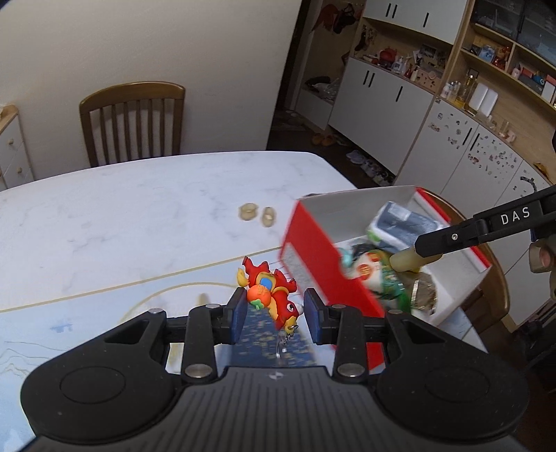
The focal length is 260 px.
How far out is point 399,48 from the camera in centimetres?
183.7

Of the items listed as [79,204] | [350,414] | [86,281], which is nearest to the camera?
[350,414]

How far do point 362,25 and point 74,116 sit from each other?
2.514 m

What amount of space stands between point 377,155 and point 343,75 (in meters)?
0.900

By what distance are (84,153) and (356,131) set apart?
2.208 metres

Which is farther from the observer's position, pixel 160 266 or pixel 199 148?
pixel 199 148

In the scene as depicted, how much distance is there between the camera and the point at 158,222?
1.238 ft

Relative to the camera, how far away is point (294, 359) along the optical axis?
275 mm

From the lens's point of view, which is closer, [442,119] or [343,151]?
[442,119]

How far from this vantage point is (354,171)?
230.3cm

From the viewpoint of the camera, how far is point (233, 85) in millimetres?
1089

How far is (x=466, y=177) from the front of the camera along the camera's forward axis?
1.452m

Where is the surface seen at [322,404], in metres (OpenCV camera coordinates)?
(0.010, 0.039, 0.047)

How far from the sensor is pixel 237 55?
980 mm

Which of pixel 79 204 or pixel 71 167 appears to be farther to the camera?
pixel 71 167

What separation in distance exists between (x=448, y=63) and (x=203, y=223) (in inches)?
81.98

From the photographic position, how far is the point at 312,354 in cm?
28.3

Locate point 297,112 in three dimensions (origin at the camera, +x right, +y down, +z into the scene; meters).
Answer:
(0.265, -1.410, 2.913)

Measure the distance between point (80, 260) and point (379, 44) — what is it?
9.387ft

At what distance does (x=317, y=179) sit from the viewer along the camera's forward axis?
56.9 centimetres

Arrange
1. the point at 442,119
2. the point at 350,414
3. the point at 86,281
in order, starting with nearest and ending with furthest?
the point at 350,414
the point at 86,281
the point at 442,119

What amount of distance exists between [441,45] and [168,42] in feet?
6.608

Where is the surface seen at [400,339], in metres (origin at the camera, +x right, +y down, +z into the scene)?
(0.040, 0.036, 0.071)
